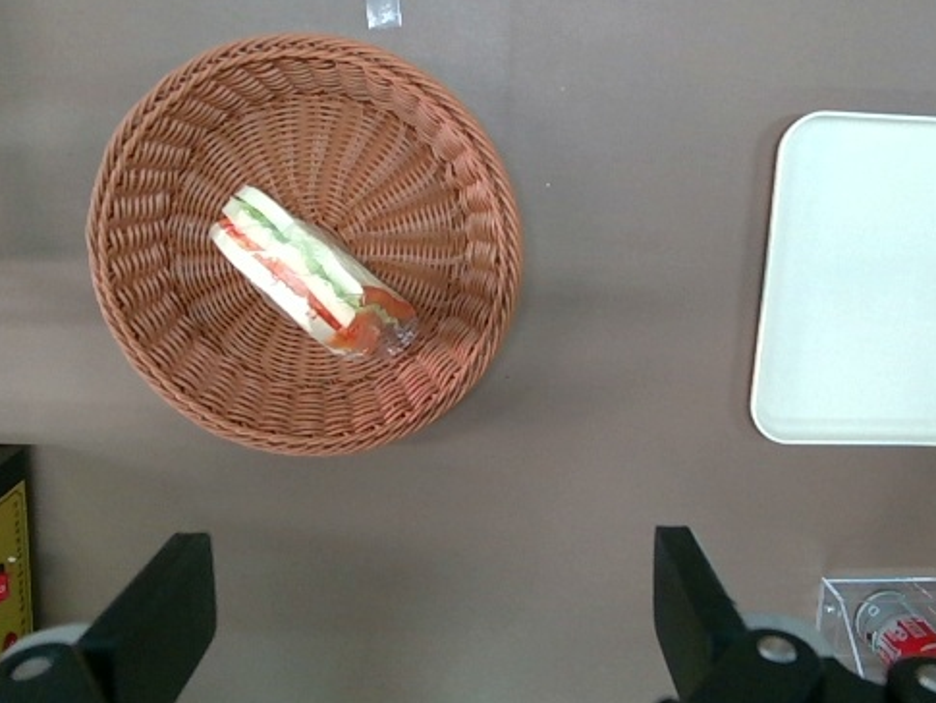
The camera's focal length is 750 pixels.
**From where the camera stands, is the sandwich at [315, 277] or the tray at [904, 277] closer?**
sandwich

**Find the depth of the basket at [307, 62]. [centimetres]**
50.0

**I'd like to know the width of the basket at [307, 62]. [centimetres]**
29.6

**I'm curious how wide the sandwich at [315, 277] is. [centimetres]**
5.3

